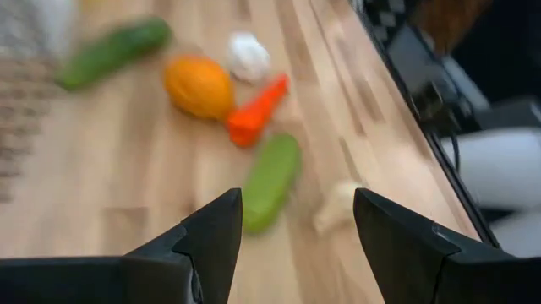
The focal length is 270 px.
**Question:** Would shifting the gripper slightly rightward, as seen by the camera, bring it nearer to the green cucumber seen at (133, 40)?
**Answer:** No

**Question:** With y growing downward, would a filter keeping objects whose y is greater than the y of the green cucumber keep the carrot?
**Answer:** Yes

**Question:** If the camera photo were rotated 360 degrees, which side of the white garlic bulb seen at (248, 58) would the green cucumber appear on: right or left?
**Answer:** Left

